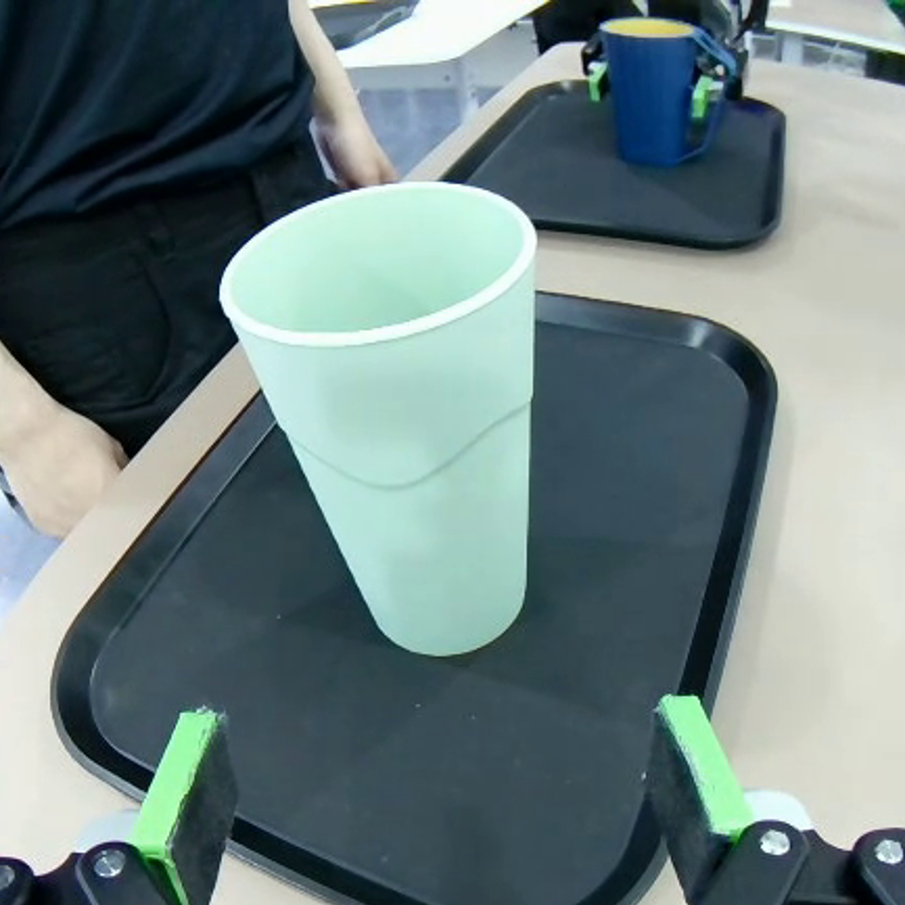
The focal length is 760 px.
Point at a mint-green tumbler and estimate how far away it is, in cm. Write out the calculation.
Position in the image: (408, 281)
Edge pixels: (275, 416), (528, 422)
Apparent size = √((528 − 275)² + (422 − 416)²) = 253 px
Actual size ≈ 7.4 cm
Distance from the camera = focal length × actual size ÷ apparent size = 760 × 7.4 ÷ 253 = 22.2 cm
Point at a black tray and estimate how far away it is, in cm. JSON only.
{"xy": [548, 155], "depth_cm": 59.5}
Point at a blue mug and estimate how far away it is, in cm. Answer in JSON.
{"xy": [648, 51], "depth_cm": 47.6}
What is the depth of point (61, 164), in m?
0.40
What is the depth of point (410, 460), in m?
0.20
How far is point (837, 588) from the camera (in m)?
0.29
